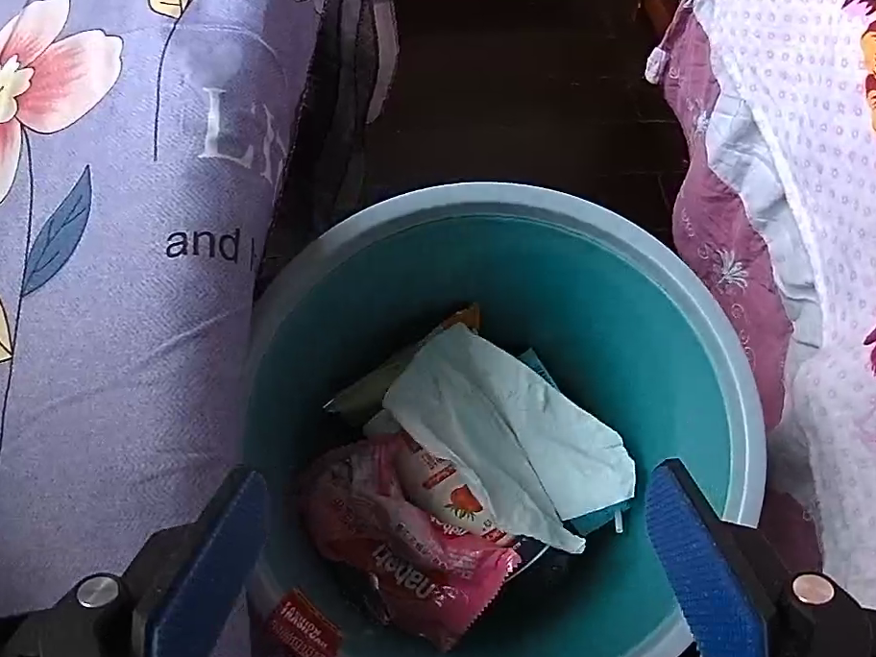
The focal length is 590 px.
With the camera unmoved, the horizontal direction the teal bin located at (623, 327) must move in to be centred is left.
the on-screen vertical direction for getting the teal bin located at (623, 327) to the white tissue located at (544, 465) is down
